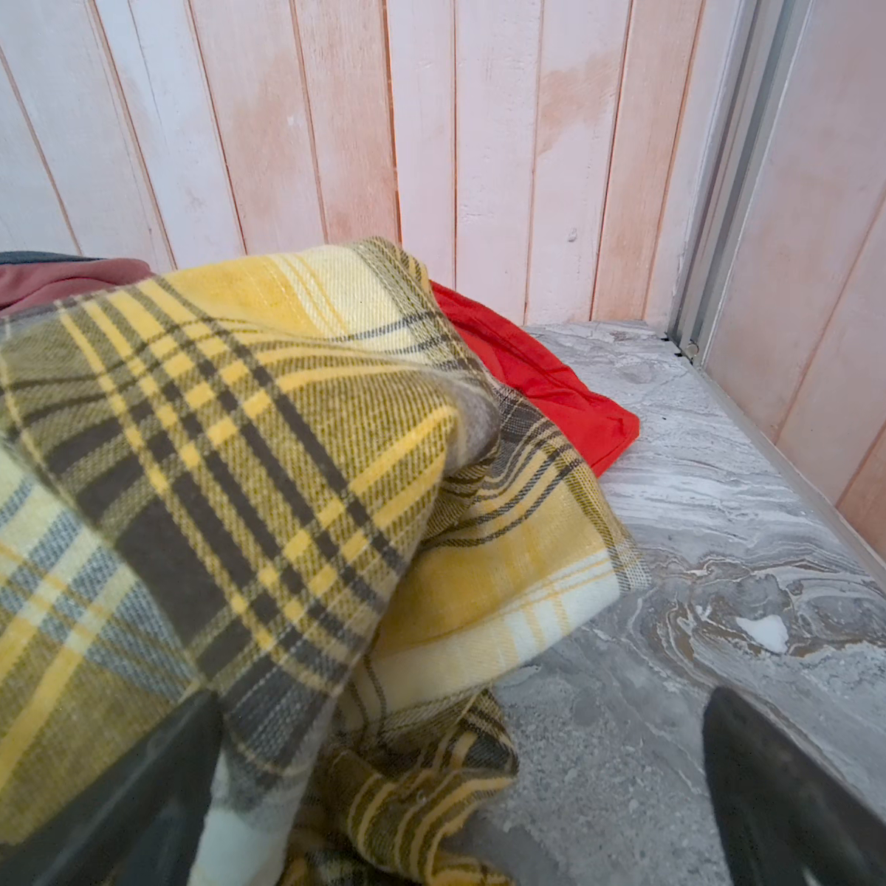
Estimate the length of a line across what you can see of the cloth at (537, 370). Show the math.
Physical span ~ 13.3 cm
Edge pixels: (458, 293), (622, 452)
Apparent span = sqrt((622 - 458)**2 + (452 - 293)**2) = 228 px
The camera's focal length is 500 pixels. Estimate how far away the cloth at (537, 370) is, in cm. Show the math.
Distance = focal length * physical span / apparent span = 500 * 13.3 / 228 = 29.2 cm
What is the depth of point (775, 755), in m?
0.080
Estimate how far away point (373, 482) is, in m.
0.094
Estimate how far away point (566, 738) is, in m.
0.189
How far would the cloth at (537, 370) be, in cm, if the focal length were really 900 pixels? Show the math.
Distance = focal length * physical span / apparent span = 900 * 13.3 / 228 = 52.5 cm
